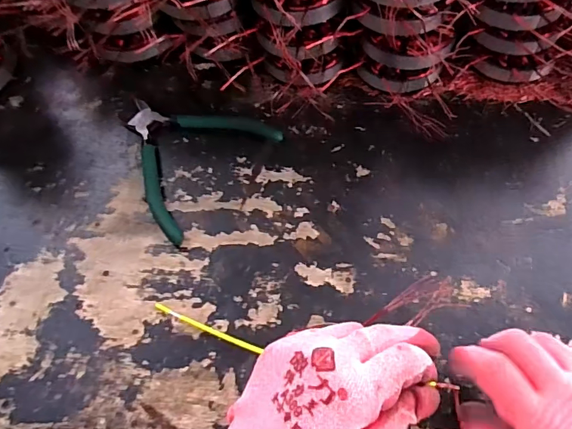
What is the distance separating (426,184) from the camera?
1.195 feet

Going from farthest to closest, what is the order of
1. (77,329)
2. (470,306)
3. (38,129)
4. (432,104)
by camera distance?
1. (38,129)
2. (432,104)
3. (77,329)
4. (470,306)

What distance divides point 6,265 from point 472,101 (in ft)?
1.357

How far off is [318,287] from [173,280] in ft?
0.363

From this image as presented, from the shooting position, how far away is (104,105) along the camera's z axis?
1.437 feet

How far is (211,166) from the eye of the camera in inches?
15.76

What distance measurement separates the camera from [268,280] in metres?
0.351

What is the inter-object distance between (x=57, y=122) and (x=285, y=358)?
325mm

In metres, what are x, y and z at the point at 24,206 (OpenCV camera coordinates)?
(-0.216, -0.010, 0.403)

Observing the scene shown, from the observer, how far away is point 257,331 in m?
0.337

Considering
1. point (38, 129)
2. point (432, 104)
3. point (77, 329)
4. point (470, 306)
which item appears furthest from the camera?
point (38, 129)

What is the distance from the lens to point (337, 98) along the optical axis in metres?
0.409

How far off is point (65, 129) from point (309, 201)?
0.243 metres

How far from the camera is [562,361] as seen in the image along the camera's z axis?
0.232 meters

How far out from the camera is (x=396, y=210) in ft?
1.187

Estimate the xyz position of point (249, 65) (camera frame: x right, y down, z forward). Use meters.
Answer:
(-0.033, -0.140, 0.406)

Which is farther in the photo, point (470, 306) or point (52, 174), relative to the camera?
point (52, 174)

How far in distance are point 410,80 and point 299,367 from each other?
262 millimetres

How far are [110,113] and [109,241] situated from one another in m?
0.131

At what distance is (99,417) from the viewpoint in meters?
0.327

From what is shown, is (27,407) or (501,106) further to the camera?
(501,106)

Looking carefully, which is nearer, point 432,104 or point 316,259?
point 316,259

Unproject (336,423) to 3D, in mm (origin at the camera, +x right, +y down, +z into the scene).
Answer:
(26, 98, 229)
